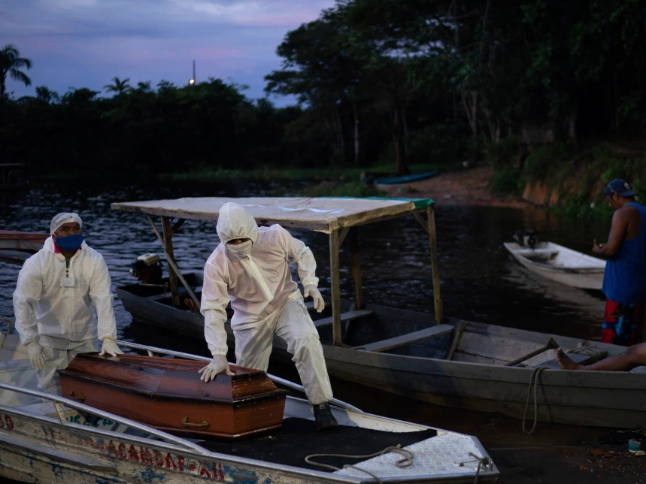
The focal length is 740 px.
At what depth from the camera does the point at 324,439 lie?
18.0ft

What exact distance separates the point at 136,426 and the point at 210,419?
0.51 m

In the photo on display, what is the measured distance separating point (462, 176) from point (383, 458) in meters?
30.2

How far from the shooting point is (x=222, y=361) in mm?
5439

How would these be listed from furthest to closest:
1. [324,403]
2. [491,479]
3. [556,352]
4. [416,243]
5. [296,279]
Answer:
[416,243]
[296,279]
[556,352]
[324,403]
[491,479]

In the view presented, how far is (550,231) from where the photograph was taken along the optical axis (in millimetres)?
21412

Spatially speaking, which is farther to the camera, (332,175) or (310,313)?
(332,175)

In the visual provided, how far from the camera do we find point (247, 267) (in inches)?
229

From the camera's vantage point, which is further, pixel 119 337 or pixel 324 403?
pixel 119 337

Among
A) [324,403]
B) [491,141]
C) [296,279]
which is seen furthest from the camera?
[491,141]

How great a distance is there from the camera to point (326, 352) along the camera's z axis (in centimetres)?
851

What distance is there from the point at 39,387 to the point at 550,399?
186 inches

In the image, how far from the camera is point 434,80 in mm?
26368

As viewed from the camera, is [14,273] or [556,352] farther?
[14,273]

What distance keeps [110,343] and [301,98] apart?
41.5 metres

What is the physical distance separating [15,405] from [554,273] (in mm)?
10153

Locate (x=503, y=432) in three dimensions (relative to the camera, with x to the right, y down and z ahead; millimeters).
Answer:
(1729, 1827, 6972)

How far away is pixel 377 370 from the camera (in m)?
8.11

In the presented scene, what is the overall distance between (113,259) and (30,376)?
11095mm

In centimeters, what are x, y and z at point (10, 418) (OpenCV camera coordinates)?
(-251, 142, 609)

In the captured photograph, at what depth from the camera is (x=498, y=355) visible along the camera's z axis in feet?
27.3

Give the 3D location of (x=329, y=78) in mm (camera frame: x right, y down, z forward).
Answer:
(354, -9353, 42134)

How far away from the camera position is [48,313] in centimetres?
636
